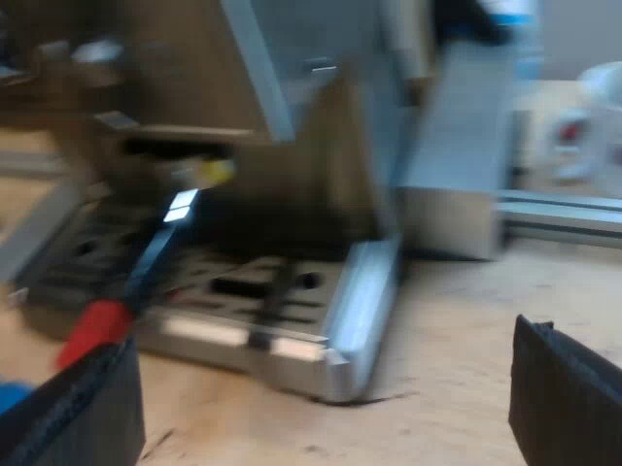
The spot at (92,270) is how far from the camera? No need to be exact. The depth is 0.53 m.
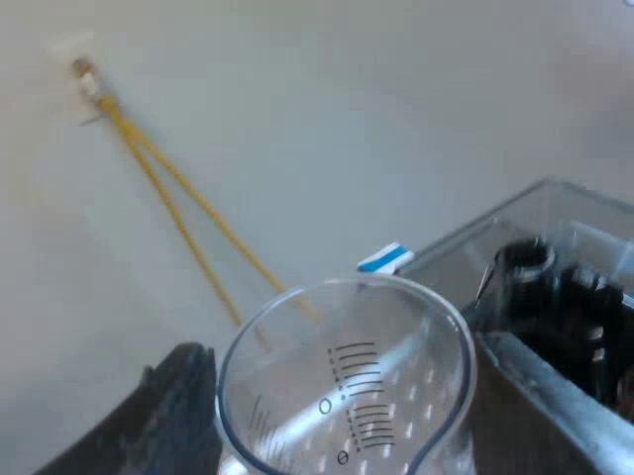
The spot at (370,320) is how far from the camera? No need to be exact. The depth is 0.15 m.
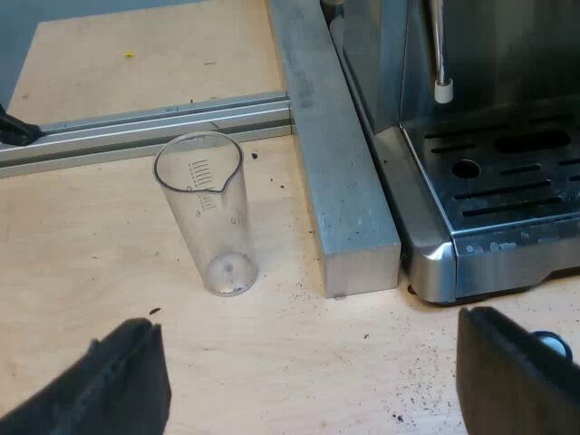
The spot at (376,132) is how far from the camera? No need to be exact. The depth is 0.42 m.
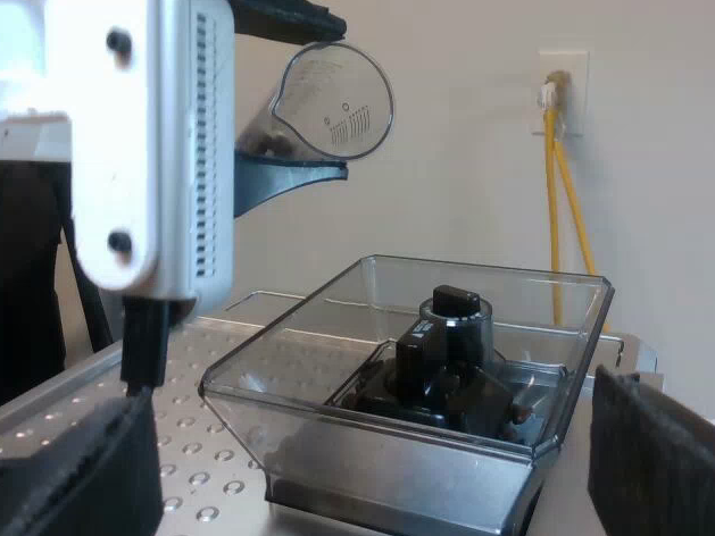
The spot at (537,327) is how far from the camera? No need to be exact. The depth is 0.36 m.
